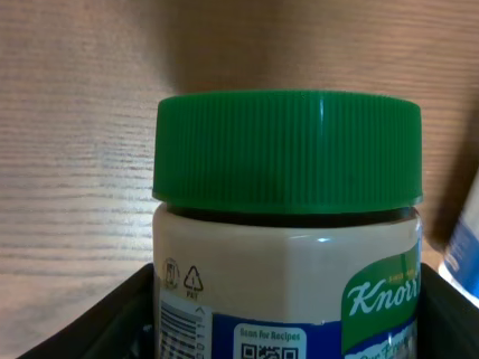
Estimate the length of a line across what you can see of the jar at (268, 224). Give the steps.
True size ≈ 5.6 cm
Endpoints: (153, 224), (420, 224)
Size in the image = 420 − 153 = 267 px
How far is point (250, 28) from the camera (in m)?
0.182
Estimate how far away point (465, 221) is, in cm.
21.0
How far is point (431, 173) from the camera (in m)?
0.226
